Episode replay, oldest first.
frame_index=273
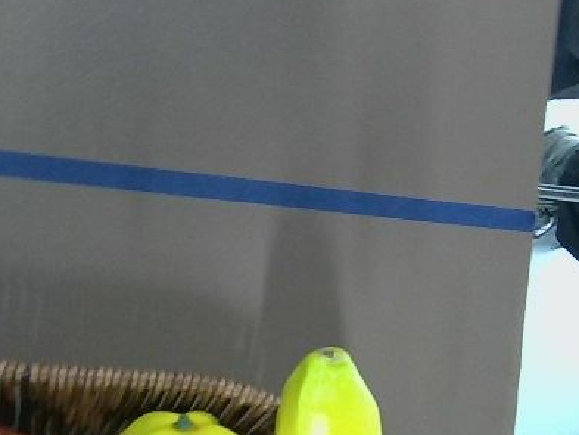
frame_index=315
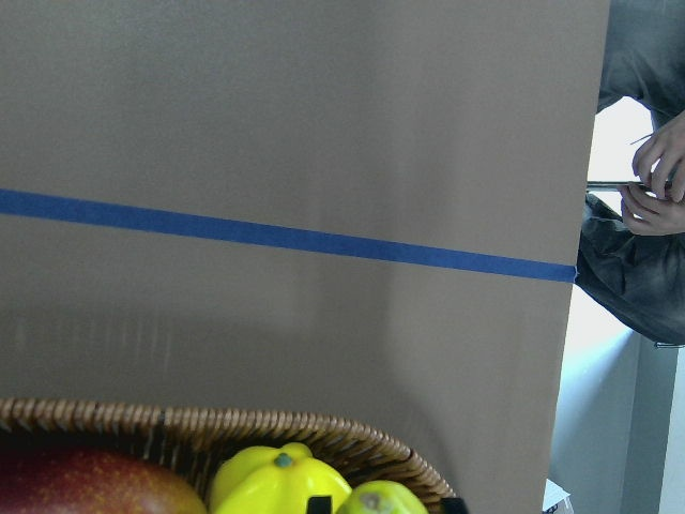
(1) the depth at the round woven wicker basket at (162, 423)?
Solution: about 188 mm
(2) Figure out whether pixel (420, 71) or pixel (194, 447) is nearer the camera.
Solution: pixel (194, 447)
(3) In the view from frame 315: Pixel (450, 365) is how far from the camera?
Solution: about 272 mm
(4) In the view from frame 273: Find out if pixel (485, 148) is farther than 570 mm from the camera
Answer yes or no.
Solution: no
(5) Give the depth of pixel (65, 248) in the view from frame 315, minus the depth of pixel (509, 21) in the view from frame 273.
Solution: -125 mm
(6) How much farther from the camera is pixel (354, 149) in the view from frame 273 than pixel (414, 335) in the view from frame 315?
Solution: 46 mm
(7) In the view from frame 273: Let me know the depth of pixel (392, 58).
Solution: about 317 mm
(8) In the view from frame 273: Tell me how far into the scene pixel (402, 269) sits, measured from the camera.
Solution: about 315 mm
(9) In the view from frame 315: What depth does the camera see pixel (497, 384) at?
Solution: about 282 mm
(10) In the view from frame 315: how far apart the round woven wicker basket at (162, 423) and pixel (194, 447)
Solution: about 26 mm
